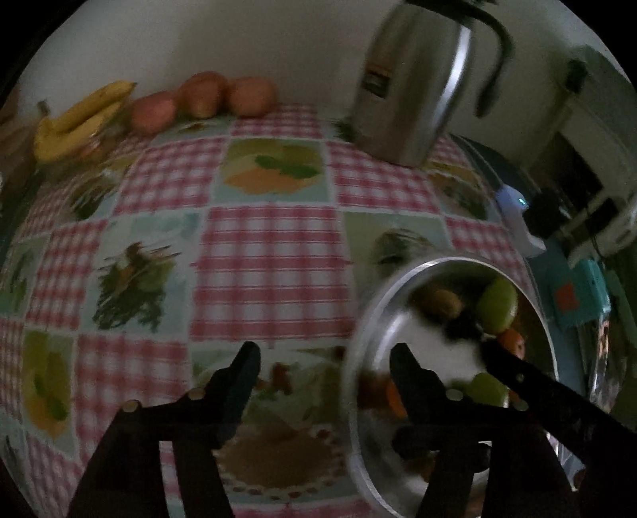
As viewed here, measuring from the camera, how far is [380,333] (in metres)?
0.167

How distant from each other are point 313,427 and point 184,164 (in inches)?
11.37

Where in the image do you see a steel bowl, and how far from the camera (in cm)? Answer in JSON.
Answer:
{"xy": [358, 342], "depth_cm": 14.1}

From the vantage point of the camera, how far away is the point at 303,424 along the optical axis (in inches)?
5.64

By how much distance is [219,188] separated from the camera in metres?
0.216

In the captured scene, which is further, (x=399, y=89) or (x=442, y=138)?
(x=442, y=138)

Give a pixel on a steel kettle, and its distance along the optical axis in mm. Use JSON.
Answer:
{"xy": [414, 87], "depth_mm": 191}

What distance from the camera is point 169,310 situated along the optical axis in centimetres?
16.0

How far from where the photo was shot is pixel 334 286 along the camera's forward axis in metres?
0.191

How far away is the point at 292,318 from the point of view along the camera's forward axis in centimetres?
17.5

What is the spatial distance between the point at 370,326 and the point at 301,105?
0.363 m

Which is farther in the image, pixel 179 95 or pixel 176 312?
pixel 179 95

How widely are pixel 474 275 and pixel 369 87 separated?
0.236 metres

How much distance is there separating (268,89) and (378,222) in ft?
0.826

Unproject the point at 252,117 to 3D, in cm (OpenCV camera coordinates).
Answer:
(-10.3, -23.6, 28.8)

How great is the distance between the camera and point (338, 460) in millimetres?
134

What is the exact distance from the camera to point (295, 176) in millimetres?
237

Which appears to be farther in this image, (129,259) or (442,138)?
(442,138)

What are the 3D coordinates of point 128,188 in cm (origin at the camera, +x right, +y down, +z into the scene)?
(-22.3, -10.6, 20.1)

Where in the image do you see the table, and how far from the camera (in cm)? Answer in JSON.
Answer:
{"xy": [263, 255], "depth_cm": 19.3}
